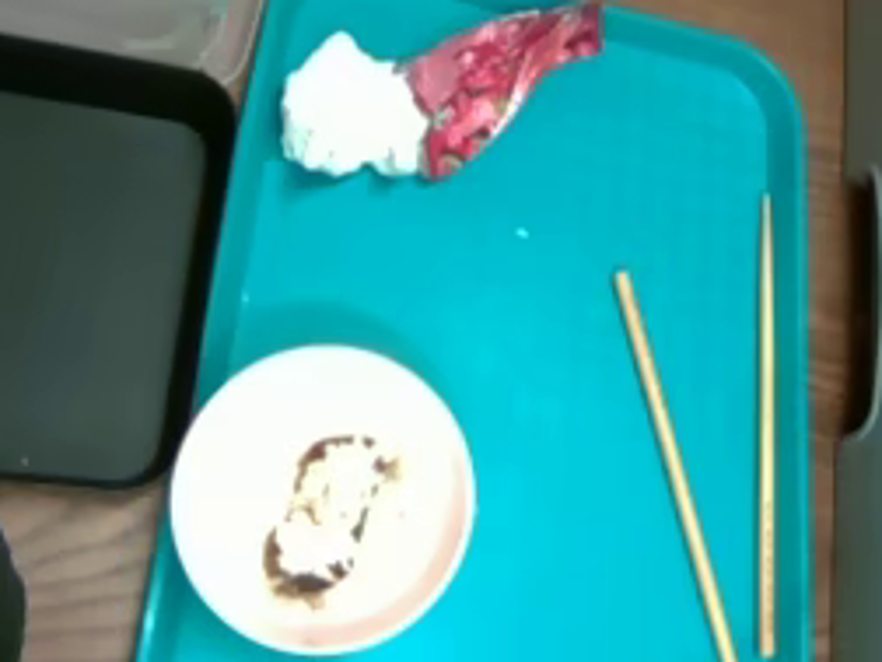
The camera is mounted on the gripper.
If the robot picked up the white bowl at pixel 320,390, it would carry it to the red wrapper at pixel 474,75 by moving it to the right in the frame.
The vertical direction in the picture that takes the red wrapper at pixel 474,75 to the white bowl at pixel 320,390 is down.
